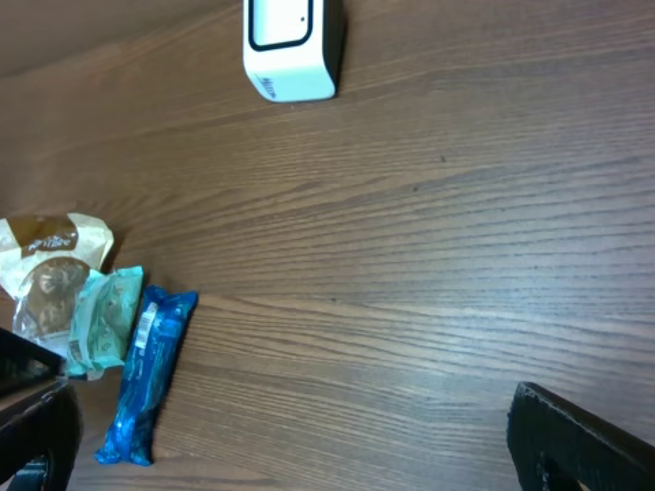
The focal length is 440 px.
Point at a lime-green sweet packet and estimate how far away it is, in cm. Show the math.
Position in the image: (107, 302)
Edge pixels: (89, 377), (114, 271)
Span in the image = √((114 − 89)² + (377 − 271)²) = 109 px
Actual span ≈ 12.2 cm
Distance from the camera = focal length × actual span / span in the image = 440 × 12.2 / 109 = 49.2 cm
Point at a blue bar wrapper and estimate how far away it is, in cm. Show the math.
Position in the image: (167, 308)
Edge pixels: (122, 460), (169, 295)
Span in the image = √((169 − 122)² + (460 − 295)²) = 172 px
Actual span ≈ 17.4 cm
Distance from the camera = focal length × actual span / span in the image = 440 × 17.4 / 172 = 44.5 cm
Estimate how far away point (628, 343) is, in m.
0.30
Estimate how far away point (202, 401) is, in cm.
45.4
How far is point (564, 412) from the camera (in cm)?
7.6
